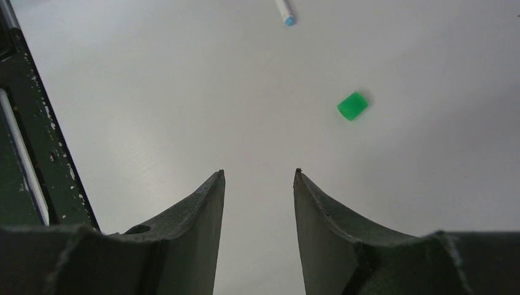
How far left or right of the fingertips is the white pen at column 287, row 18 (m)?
right 0.037
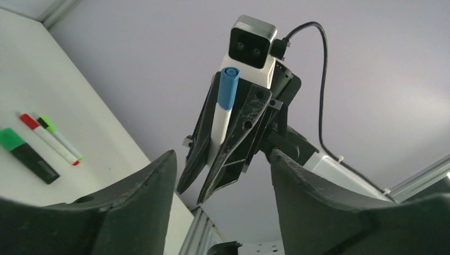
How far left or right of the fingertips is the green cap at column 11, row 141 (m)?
left 0.324
